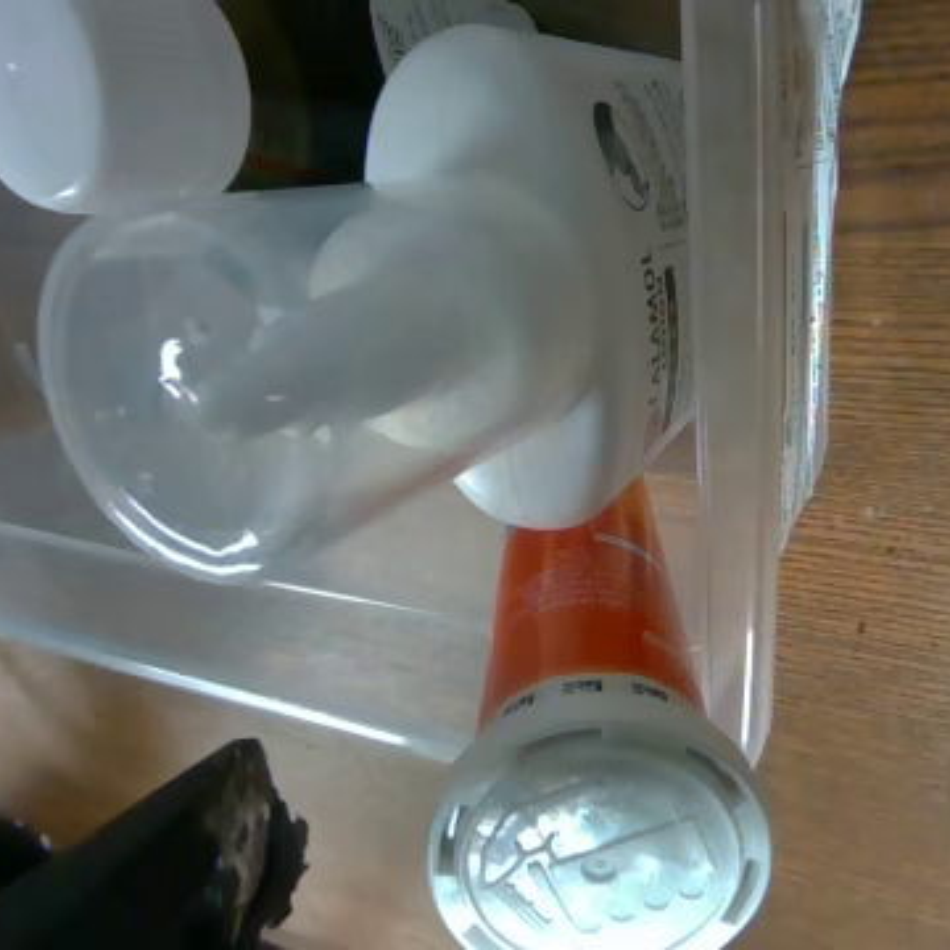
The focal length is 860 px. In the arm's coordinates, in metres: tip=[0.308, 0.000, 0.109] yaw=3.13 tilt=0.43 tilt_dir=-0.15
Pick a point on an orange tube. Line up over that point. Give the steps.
Orange tube: pixel (587, 605)
Where the gripper would land: (592, 787)
Offset right in the image ~ -0.007 m
Offset up in the image ~ 0.013 m
Image right, in the arm's axes = (cos(yaw), sin(yaw)) = (cos(3.13), sin(3.13)) = (-1.000, 0.012)
Image up, in the arm's axes = (-sin(yaw), cos(yaw)) = (-0.012, -1.000)
Move = offset right * image right + offset up * image up = -0.007 * (-1.000, 0.012) + 0.013 * (-0.012, -1.000) = (0.007, -0.013) m
Target = tip + move = (0.308, 0.000) + (0.007, -0.013) = (0.315, -0.013) m
Length of the move = sqrt(0.007**2 + (-0.013)**2) = 0.015 m
Lined up before the move (within 0.02 m)? 0.015 < 0.02, so yes
